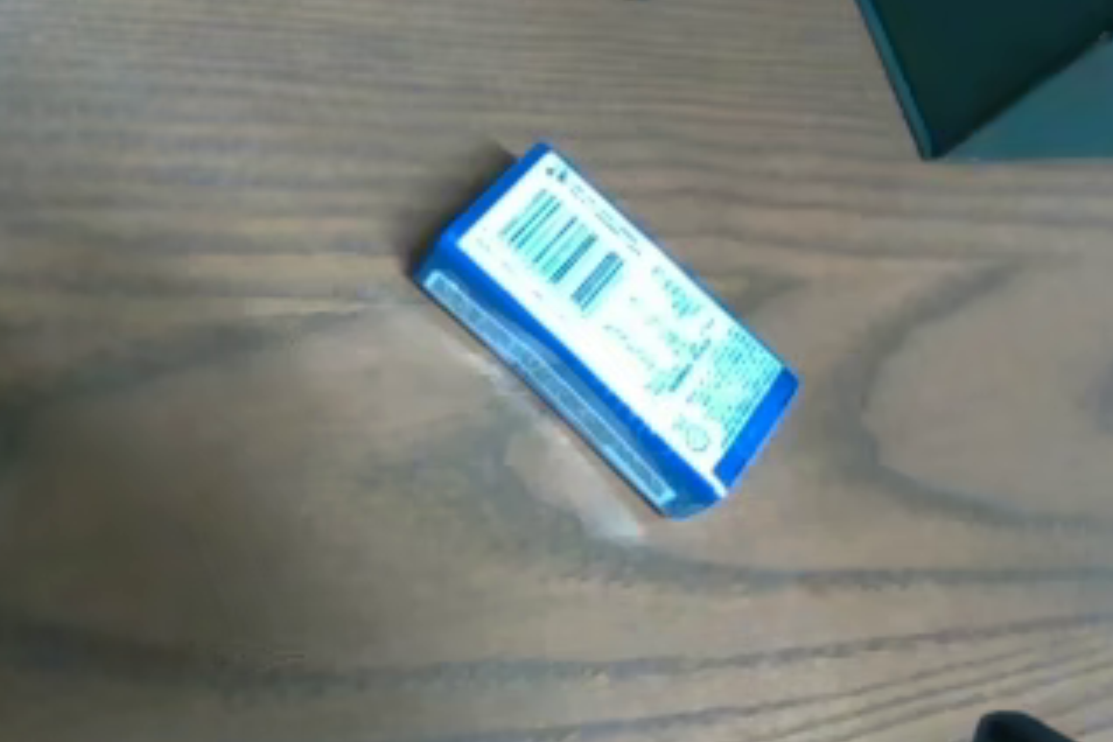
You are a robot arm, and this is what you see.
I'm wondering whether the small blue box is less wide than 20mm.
Nope

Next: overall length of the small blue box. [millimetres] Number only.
75

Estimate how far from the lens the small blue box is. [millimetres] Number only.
228

